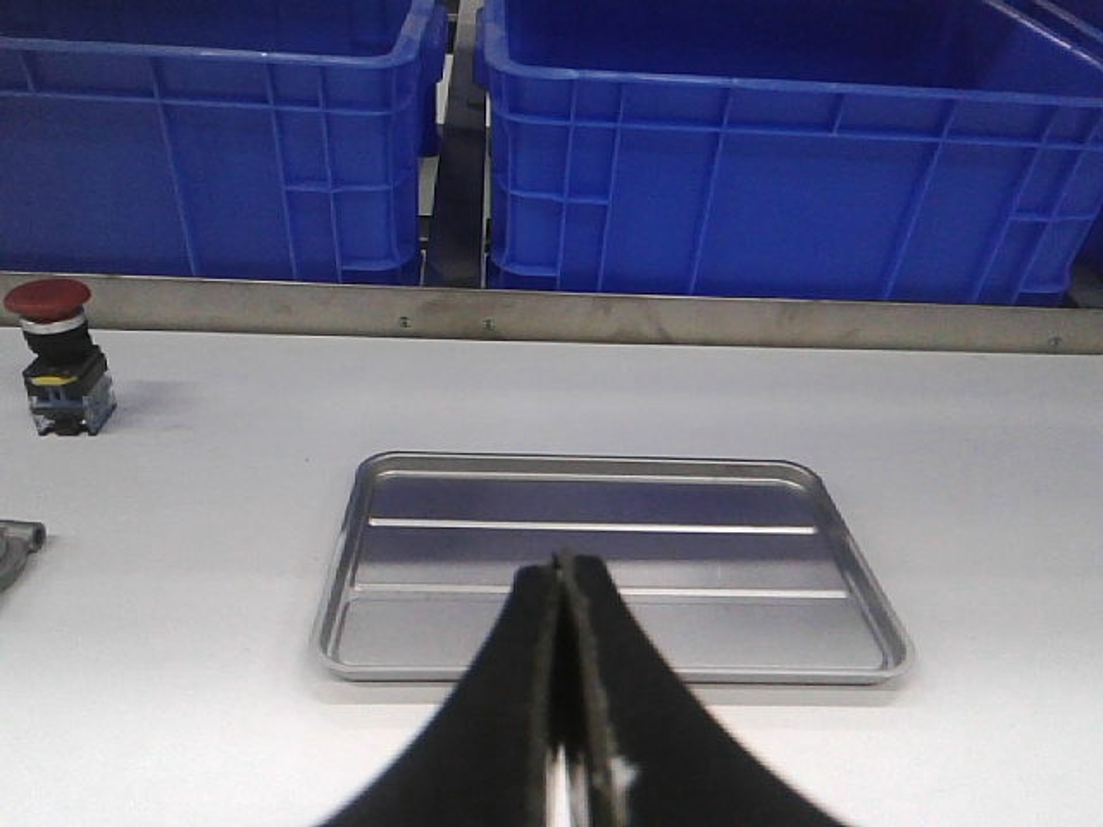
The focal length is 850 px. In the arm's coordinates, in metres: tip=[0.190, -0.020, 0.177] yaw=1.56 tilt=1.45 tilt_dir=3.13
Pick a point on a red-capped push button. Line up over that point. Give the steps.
Red-capped push button: pixel (52, 354)
Where the gripper would land: below the picture
Offset right in the picture ≈ -0.253 m
Offset up in the picture ≈ 0.305 m
Picture right, in the arm's axes = (cos(yaw), sin(yaw)) = (cos(1.56), sin(1.56)) = (0.011, 1.000)
Picture up, in the arm's axes = (-sin(yaw), cos(yaw)) = (-1.000, 0.011)
Move = offset right × picture right + offset up × picture up = -0.253 × (0.011, 1.000) + 0.305 × (-1.000, 0.011) = (-0.308, -0.250) m
Target = tip + move = (0.190, -0.020) + (-0.308, -0.250) = (-0.118, -0.270) m
Distance to move = √((-0.308)² + (-0.250)²) = 0.397 m
Lined up to begin with (within 0.02 m)? 0.397 ≥ 0.02, so no
